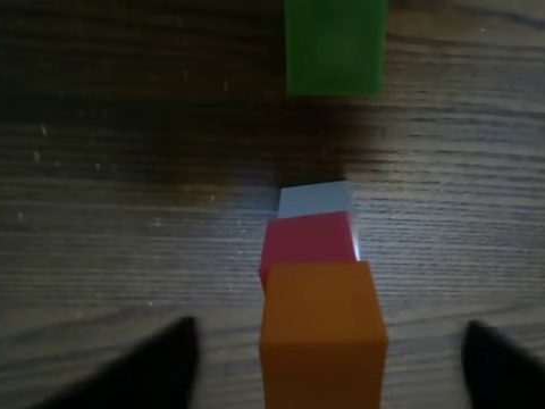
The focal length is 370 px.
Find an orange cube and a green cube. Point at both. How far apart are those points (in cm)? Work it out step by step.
Orange cube: pixel (323, 328), depth ≈ 7.8 cm
Green cube: pixel (335, 27), depth ≈ 9.2 cm
Difference across the image ≈ 7.1 cm
Depth difference = 9.2 − 7.8 = 1.4 cm
Straight-line distance = √(difference across the image² + depth difference²) = √(7.1² + 1.4²) = 7.2 cm
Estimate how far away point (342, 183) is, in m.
0.141
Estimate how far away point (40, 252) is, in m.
0.148
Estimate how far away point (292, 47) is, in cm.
9.4
